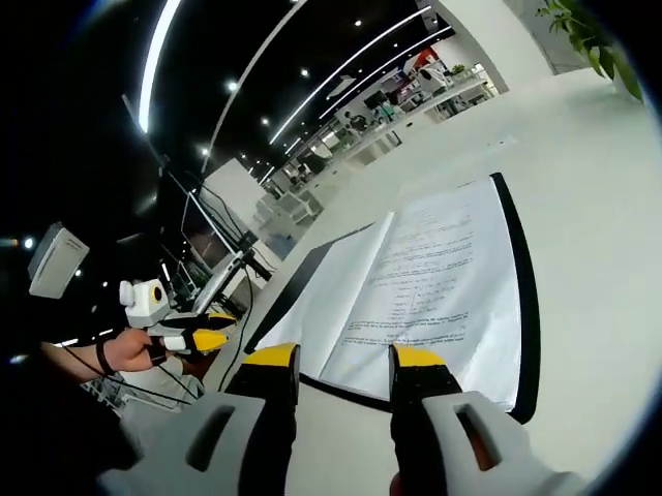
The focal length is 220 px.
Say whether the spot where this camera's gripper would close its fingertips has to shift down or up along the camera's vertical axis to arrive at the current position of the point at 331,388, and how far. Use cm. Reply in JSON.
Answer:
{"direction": "down", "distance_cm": 7.7}

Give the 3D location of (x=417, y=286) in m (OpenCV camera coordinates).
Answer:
(0.080, 0.035, 0.213)

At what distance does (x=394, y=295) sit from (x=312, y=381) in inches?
5.34

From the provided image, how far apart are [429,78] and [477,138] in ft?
14.08

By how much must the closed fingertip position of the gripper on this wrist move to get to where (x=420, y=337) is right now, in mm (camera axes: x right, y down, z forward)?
(63, 8, 37)

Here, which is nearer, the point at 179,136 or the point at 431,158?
the point at 431,158

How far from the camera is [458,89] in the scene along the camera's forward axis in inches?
64.73

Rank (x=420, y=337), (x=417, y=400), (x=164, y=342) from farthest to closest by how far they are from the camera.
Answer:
(x=164, y=342) > (x=420, y=337) > (x=417, y=400)

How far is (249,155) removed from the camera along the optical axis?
4.61 metres

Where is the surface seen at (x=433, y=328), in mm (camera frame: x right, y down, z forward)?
(78, 62, 160)

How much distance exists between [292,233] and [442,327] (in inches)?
150.28

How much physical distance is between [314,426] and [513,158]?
44.8 cm

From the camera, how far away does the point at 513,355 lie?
0.10 metres

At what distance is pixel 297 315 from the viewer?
356 mm

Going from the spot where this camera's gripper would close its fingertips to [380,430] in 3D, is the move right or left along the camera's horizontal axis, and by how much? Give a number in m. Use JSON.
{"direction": "right", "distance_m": 0.028}

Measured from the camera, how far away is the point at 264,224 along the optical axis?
13.737 ft

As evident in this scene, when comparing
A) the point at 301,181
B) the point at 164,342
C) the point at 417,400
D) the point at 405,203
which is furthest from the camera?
the point at 301,181

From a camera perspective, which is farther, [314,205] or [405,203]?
[314,205]

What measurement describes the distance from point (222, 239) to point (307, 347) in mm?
459

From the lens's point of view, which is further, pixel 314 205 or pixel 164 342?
pixel 314 205

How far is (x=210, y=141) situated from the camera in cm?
321.8

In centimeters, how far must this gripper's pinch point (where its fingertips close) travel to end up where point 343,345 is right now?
10.1

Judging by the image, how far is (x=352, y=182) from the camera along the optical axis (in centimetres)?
99.2

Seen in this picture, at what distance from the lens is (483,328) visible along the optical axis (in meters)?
0.12

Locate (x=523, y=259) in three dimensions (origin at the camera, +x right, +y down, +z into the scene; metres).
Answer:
(0.162, 0.006, 0.141)

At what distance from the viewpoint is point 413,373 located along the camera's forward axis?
3.20 inches

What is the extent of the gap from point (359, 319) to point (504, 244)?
0.17 metres
